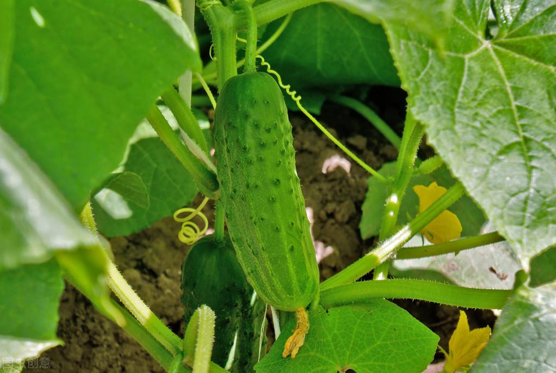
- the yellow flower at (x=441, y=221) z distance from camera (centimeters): 52
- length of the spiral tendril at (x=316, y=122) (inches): 4
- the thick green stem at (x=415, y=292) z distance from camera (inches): 16
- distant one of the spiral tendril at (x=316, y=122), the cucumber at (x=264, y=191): spiral tendril
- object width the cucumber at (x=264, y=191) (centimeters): 3
